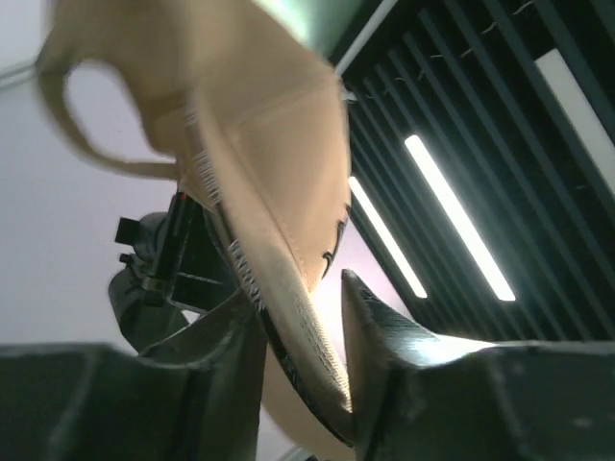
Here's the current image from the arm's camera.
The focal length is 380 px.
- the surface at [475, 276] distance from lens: 2.31m
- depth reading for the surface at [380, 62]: 2.05m
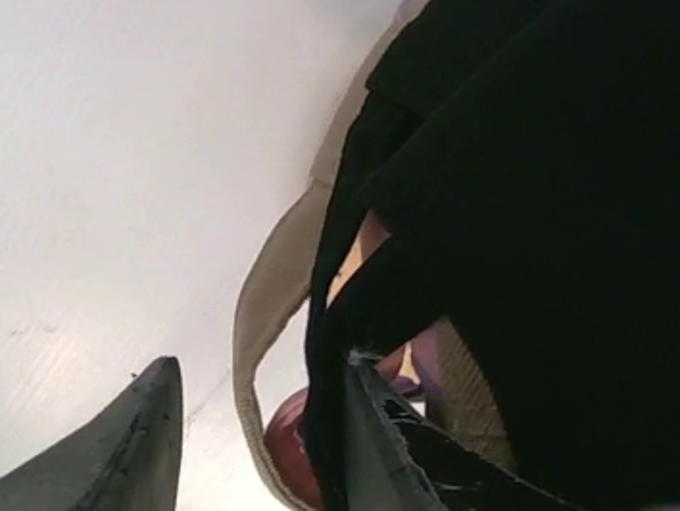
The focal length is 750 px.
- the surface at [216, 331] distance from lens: 0.35m
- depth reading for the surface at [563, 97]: 0.14m
